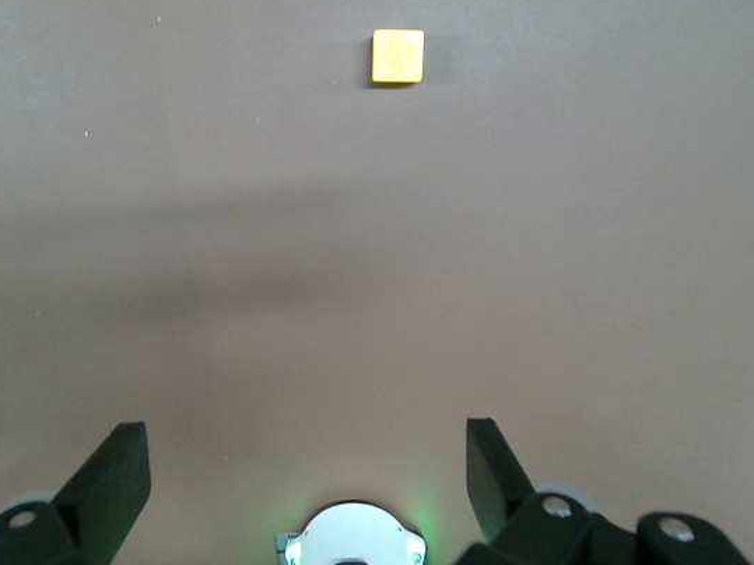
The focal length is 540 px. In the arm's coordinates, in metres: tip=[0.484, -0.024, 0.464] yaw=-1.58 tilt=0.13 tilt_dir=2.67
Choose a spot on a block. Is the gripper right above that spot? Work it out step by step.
Block: pixel (399, 55)
Spot straight below the gripper: (352, 191)
Gap right in the image ≈ 0.050 m
Gap up in the image ≈ 0.143 m
Image right, in the arm's axes = (cos(yaw), sin(yaw)) = (cos(-1.58), sin(-1.58)) = (-0.009, -1.000)
Image up, in the arm's axes = (-sin(yaw), cos(yaw)) = (1.000, -0.009)
Move = gap right · image right + gap up · image up = 0.050 · (-0.009, -1.000) + 0.143 · (1.000, -0.009) = (0.143, -0.051) m
Goal = tip + move = (0.484, -0.024) + (0.143, -0.051) = (0.627, -0.075) m
Length of the move = √(0.143² + (-0.051)²) = 0.152 m
Lined up (within 0.02 m)? 0.152 ≥ 0.02, so no
